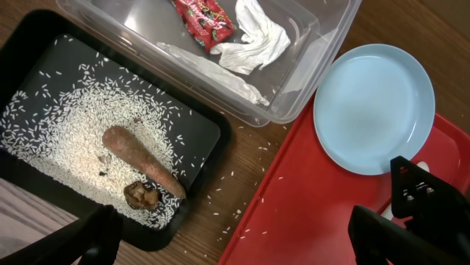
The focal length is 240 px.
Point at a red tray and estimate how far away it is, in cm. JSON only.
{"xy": [309, 193], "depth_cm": 34.9}
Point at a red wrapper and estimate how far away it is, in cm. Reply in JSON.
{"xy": [208, 23], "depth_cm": 31.0}
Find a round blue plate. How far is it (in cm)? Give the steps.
Position in the image: (374, 106)
Edges: (341, 166), (408, 53)
Span in the image = √((408 - 341)² + (166 - 53)²) = 131 px
Actual span ≈ 19.0 cm
Distance from the camera = focal length × actual span / span in the image = 240 × 19.0 / 131 = 34.8 cm
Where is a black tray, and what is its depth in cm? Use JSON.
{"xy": [42, 26], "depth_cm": 28.9}
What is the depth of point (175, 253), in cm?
31.9
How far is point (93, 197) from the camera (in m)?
0.300
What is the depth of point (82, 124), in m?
0.300
